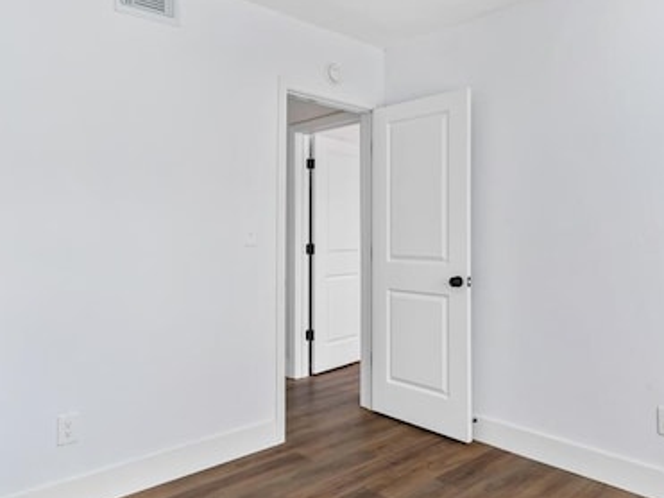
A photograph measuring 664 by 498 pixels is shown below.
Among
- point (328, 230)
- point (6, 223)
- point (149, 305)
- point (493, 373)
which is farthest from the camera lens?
point (328, 230)

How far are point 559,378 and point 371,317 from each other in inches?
52.8

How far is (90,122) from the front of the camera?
8.18 ft

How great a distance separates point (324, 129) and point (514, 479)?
2997mm

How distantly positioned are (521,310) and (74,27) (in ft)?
8.92

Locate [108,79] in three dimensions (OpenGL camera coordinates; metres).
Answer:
(-1.06, 0.80, -2.54)

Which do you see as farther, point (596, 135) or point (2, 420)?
point (596, 135)

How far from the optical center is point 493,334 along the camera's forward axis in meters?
3.22

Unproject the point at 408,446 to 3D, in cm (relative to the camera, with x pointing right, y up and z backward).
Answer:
(45, -115, -318)

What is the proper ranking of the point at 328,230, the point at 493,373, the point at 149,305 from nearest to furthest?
1. the point at 149,305
2. the point at 493,373
3. the point at 328,230

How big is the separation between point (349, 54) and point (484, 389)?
7.66 ft

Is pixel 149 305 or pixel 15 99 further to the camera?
pixel 149 305

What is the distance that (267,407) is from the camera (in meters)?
3.18

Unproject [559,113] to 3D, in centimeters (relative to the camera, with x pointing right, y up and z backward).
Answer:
(125, 74, -289)

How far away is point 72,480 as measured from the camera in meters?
2.46

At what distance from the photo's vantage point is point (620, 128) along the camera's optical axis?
8.67 feet

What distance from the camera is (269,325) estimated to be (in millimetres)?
3201

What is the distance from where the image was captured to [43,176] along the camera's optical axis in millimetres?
2374

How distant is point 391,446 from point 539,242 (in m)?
1.46

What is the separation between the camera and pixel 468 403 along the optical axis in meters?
3.18

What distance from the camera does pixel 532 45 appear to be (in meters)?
2.99

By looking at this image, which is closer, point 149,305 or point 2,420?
point 2,420

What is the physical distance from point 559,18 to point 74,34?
2473 mm
